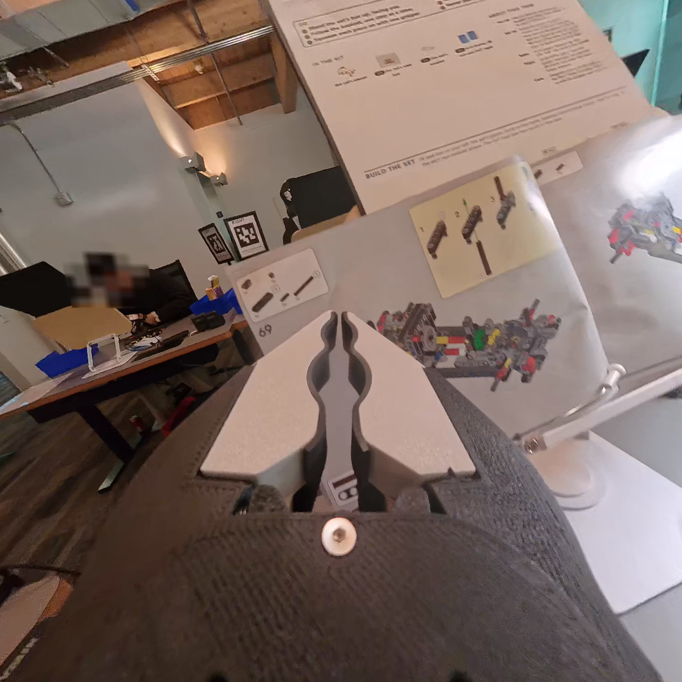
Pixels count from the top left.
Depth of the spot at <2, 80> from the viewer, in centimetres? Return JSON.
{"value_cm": 224.3}
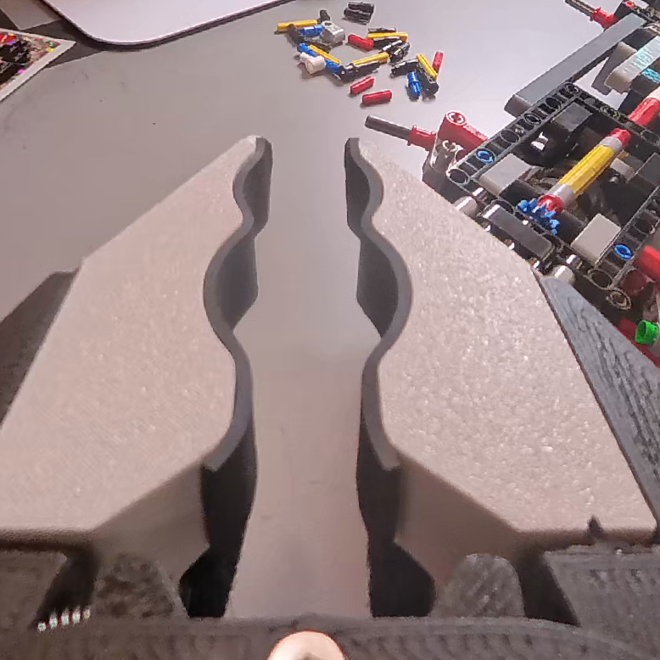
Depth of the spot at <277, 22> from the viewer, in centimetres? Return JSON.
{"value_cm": 37.7}
